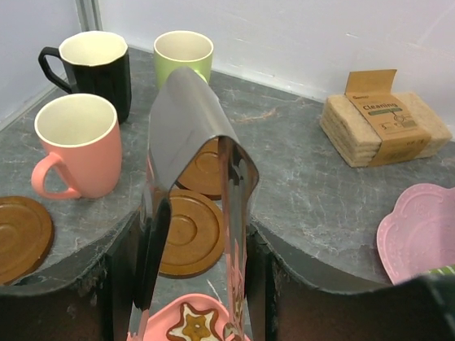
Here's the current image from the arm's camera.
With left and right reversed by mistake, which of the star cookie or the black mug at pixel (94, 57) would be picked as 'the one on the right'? the black mug
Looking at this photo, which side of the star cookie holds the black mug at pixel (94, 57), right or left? left
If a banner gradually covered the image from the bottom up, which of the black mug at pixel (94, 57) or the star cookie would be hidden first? the star cookie
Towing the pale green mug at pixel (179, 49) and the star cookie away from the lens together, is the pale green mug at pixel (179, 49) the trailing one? no
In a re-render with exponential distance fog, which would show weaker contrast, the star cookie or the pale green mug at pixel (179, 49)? the pale green mug
